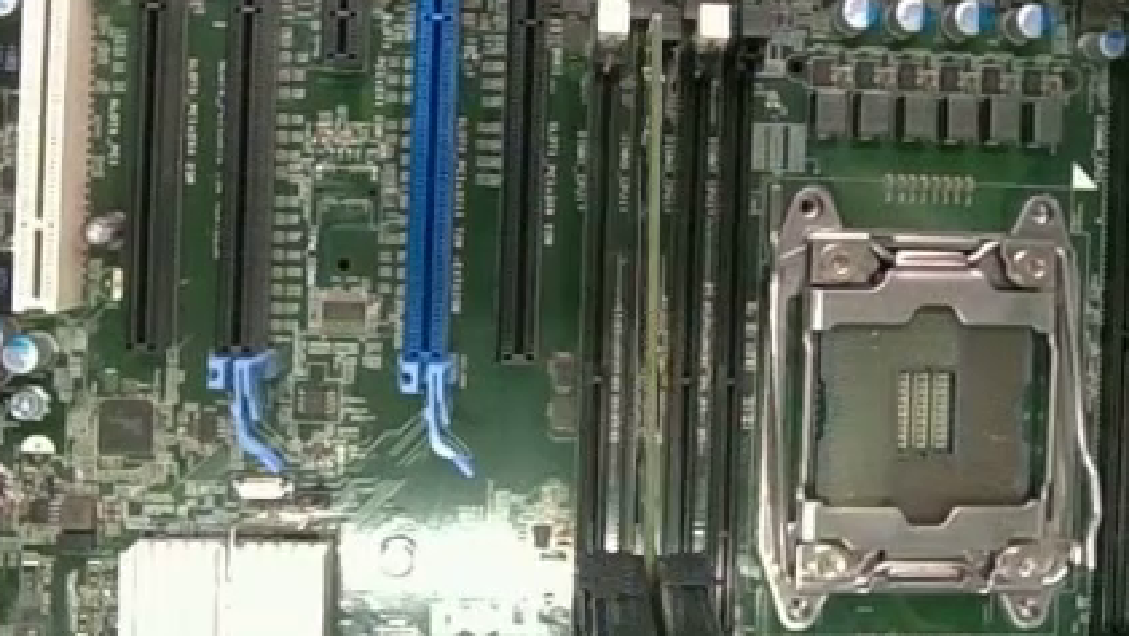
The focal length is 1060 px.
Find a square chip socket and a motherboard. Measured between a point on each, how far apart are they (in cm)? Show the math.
Square chip socket: at (923, 419), depth ≈ 24.9 cm
Motherboard: at (470, 186), depth ≈ 24.4 cm
Gap across the image ≈ 12.0 cm
Depth gap = 24.9 − 24.4 = 0.5 cm
Straight-line distance = √(gap across the image² + depth gap²) = √(12.0² + 0.5²) = 12.0 cm
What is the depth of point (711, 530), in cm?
24.6
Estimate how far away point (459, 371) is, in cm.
24.3
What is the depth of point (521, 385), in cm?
24.4
